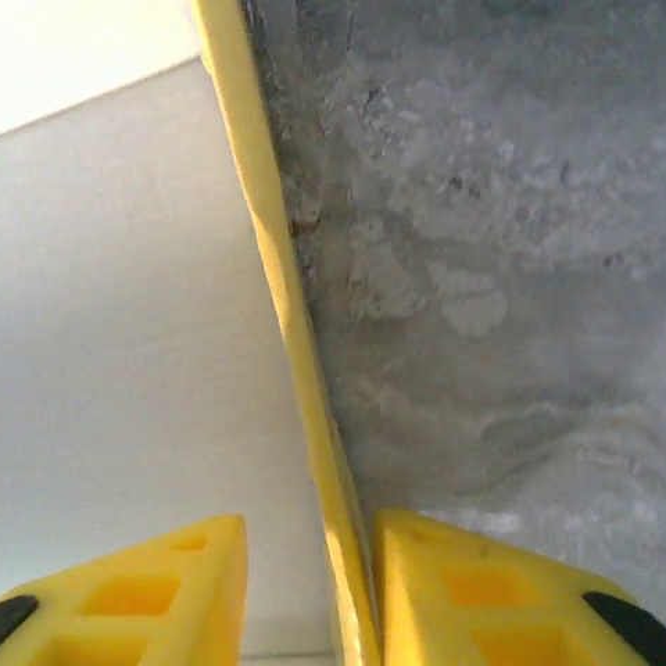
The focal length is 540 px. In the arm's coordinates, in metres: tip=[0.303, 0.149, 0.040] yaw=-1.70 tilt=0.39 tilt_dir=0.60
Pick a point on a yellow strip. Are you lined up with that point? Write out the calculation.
Yellow strip: pixel (229, 65)
Spot straight below the gripper: (328, 501)
Error right in the image ≈ -0.018 m
Error up in the image ≈ 0.083 m
Image right, in the arm's axes = (cos(yaw), sin(yaw)) = (cos(-1.70), sin(-1.70)) = (-0.129, -0.992)
Image up, in the arm's axes = (-sin(yaw), cos(yaw)) = (0.992, -0.129)
Move = error right · image right + error up · image up = -0.018 · (-0.129, -0.992) + 0.083 · (0.992, -0.129) = (0.085, 0.007) m
Target = tip + move = (0.303, 0.149) + (0.085, 0.007) = (0.388, 0.156) m
Distance to move = √(0.085² + 0.007²) = 0.085 m
Lined up (within 0.02 m)? 0.085 ≥ 0.02, so no
